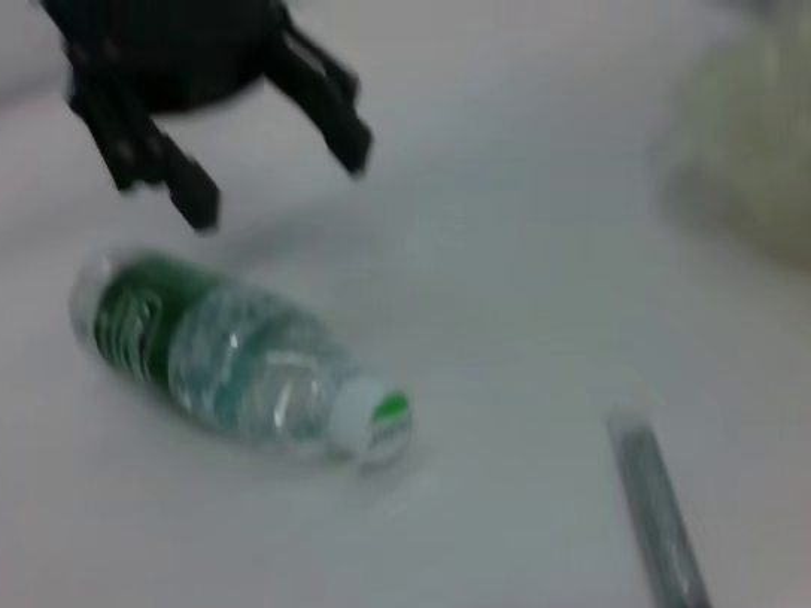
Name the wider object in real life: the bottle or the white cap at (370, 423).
The bottle.

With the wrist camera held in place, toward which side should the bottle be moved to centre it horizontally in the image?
Right.

